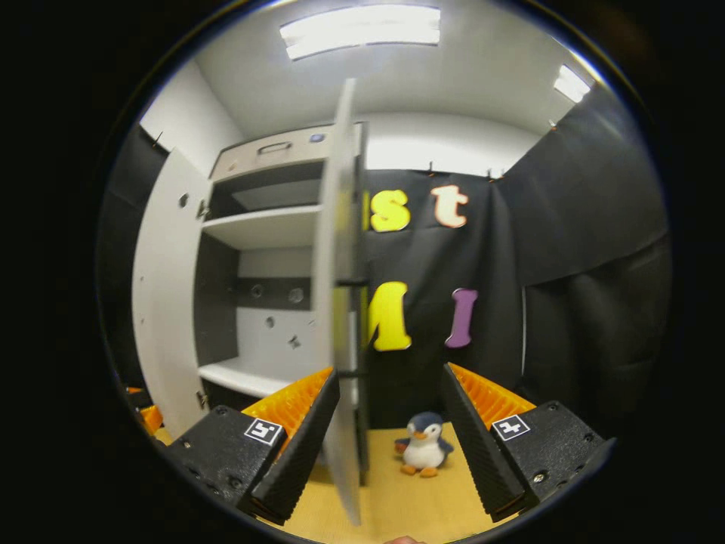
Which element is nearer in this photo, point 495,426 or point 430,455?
point 495,426

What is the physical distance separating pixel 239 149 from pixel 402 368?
45.91 inches

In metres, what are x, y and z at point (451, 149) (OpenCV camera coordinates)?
(0.532, -0.902, 1.160)

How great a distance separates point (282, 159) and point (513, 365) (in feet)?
4.285

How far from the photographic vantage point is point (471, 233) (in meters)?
0.959

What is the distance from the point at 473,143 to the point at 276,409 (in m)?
1.734

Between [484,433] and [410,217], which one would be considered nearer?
[484,433]

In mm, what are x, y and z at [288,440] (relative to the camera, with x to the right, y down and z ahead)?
(-34, 77, 64)

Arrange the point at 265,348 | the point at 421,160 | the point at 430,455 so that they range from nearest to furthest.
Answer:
the point at 430,455, the point at 265,348, the point at 421,160

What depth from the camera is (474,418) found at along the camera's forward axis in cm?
7.2

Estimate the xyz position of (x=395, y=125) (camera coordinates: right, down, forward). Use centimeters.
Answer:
(19.3, -119.0, 125.0)

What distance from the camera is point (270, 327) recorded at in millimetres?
766

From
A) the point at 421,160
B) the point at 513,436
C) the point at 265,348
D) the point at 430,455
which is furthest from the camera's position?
the point at 421,160

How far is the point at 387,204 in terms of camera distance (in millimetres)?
1004

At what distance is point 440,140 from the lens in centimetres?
118.9

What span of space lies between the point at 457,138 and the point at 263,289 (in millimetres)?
1554

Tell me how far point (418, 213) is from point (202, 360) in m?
1.109

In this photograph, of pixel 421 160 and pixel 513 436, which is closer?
pixel 513 436

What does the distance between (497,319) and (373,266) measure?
24.29 inches

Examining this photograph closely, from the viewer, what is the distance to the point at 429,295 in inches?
36.38

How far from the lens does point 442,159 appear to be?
1.137 metres

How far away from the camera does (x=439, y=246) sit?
93.8 cm

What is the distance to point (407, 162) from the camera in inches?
45.08
